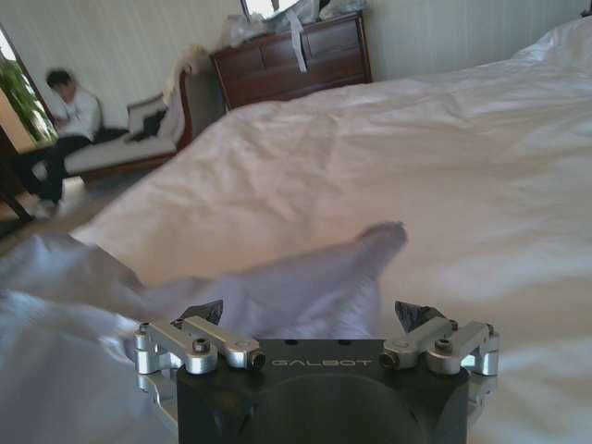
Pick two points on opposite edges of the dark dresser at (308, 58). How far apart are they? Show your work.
Real span ~ 115.9 cm
Edges: (218, 78), (366, 46)
Span in pixels = sqrt((366 - 218)**2 + (78 - 46)**2) = 151 px
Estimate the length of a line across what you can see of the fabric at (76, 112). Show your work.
Real span ~ 49.2 cm
Edges: (74, 135), (80, 87)
Span in pixels = sqrt((80 - 74)**2 + (135 - 87)**2) = 48 px
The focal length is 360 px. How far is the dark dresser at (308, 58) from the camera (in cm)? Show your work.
Depth = focal length * real span / span in pixels = 360 * 115.9 / 151 = 276.3 cm
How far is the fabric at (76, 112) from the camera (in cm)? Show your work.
Depth = focal length * real span / span in pixels = 360 * 49.2 / 48 = 369.0 cm
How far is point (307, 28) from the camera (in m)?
2.576
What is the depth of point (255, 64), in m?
2.763
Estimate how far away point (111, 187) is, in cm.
353.9
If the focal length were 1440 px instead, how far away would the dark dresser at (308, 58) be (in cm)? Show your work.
Depth = focal length * real span / span in pixels = 1440 * 115.9 / 151 = 1105.3 cm
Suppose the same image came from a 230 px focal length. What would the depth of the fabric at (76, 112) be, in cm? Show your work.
Depth = focal length * real span / span in pixels = 230 * 49.2 / 48 = 235.8 cm
